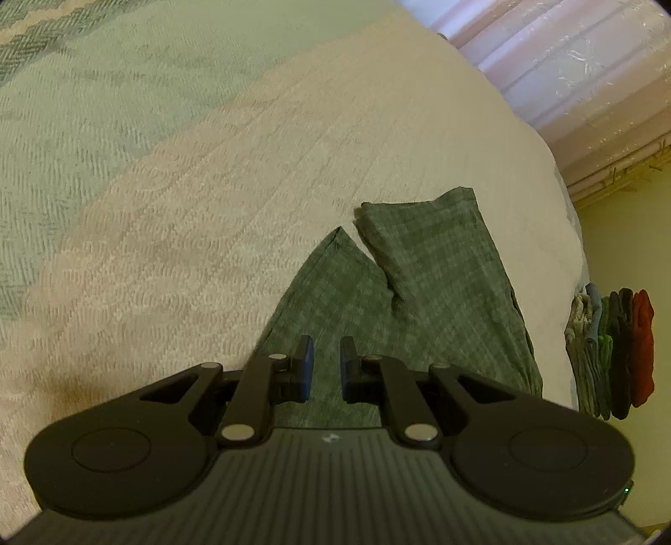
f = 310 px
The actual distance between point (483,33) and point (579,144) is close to 32 inches.
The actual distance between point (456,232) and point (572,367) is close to 18 inches.
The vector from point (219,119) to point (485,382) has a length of 12 inches.
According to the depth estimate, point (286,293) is 10 inches from the camera.
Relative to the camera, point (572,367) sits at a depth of 20 inches.
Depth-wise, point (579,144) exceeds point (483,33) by 9 inches.
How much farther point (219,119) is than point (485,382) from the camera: 7 inches.
